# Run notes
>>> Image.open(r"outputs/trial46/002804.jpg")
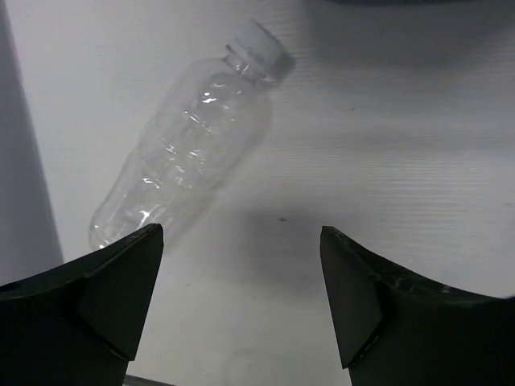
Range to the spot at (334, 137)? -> 231 mm.
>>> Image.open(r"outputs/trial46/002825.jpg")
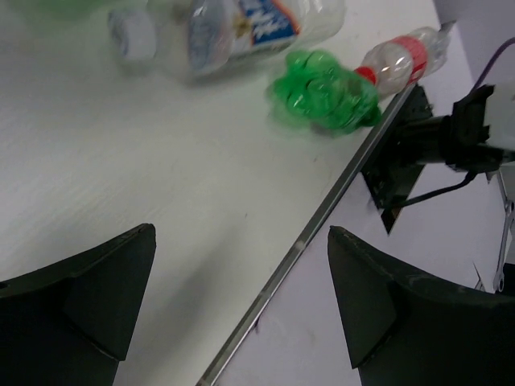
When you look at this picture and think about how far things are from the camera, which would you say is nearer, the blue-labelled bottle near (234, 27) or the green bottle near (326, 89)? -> The blue-labelled bottle.
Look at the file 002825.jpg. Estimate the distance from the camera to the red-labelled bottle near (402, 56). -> 364 mm.
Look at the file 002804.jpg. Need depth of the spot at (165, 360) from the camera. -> 348 mm.
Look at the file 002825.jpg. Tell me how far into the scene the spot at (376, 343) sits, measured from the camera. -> 90 mm.
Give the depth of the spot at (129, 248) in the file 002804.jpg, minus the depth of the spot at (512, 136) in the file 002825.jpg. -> -187 mm.
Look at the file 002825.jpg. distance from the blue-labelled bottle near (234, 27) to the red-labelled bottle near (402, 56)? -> 254 mm.
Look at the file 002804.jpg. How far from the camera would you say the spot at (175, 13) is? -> 240 mm.
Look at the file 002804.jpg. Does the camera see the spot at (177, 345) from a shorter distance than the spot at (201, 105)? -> Nope.
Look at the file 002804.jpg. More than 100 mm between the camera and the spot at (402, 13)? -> Yep.
